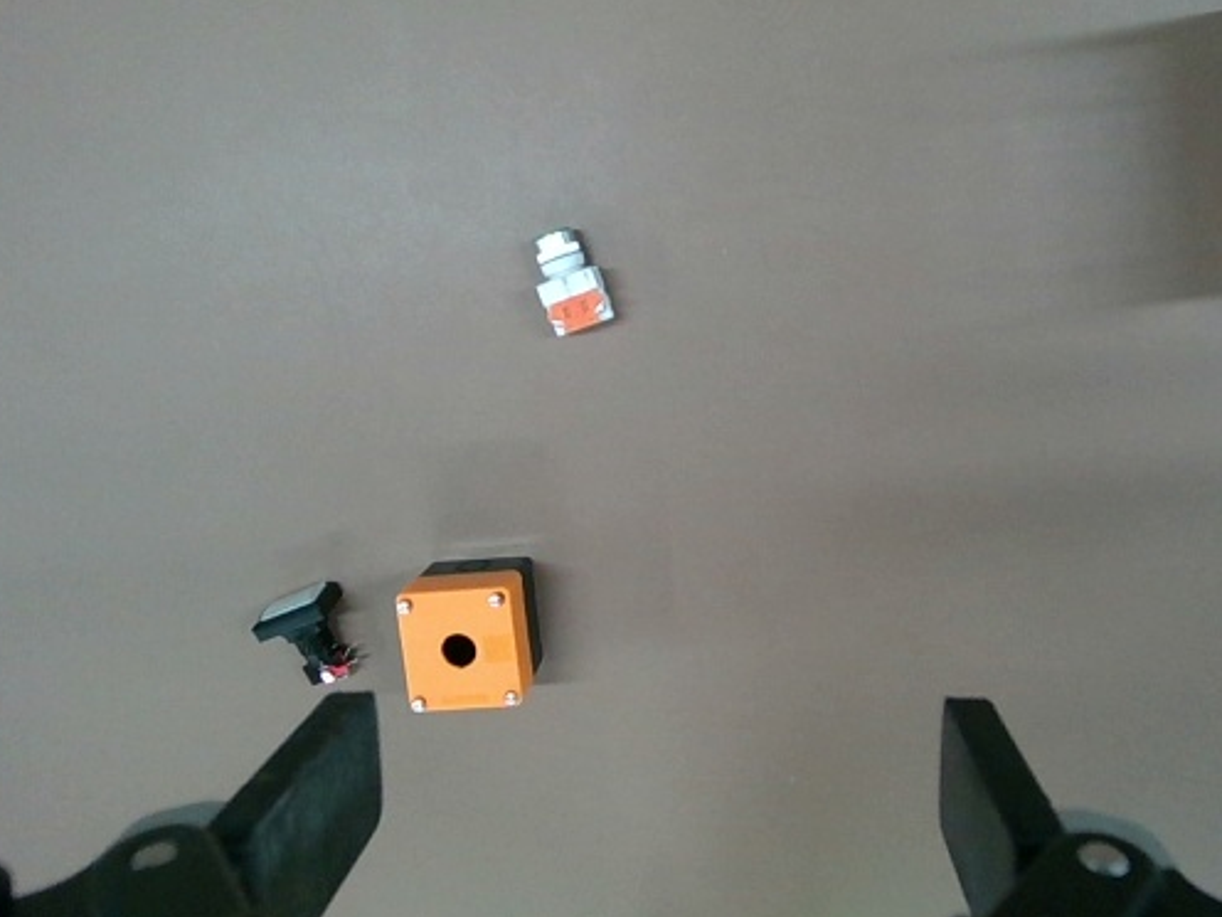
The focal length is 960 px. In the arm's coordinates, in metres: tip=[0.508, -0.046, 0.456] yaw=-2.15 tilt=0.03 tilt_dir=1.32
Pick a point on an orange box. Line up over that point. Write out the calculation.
Orange box: pixel (469, 615)
Where the gripper would land: (725, 416)
Offset right in the picture: about -0.157 m
Offset up in the picture: about -0.114 m
Picture right, in the arm's axes = (cos(yaw), sin(yaw)) = (cos(-2.15), sin(-2.15)) = (-0.547, -0.837)
Picture up, in the arm's axes = (-sin(yaw), cos(yaw)) = (0.837, -0.547)
Move = offset right * picture right + offset up * picture up = -0.157 * (-0.547, -0.837) + (-0.114) * (0.837, -0.547) = (-0.010, 0.194) m
New position = tip + move = (0.508, -0.046) + (-0.010, 0.194) = (0.498, 0.148) m
Distance to move = sqrt((-0.010)^2 + 0.194^2) = 0.194 m
Lined up already (within 0.02 m)? 0.194 >= 0.02, so no
